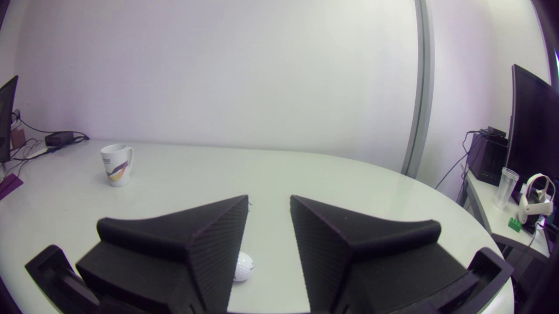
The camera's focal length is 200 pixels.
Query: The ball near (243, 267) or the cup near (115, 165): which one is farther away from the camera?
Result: cup
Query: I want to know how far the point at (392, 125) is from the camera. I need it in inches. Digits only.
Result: 31.6
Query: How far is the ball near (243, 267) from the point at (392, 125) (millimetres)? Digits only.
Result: 874
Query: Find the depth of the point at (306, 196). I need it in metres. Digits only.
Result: 0.473
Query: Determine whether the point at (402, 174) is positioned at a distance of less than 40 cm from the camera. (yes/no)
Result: No
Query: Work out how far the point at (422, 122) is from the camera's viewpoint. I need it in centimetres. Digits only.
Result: 54.7
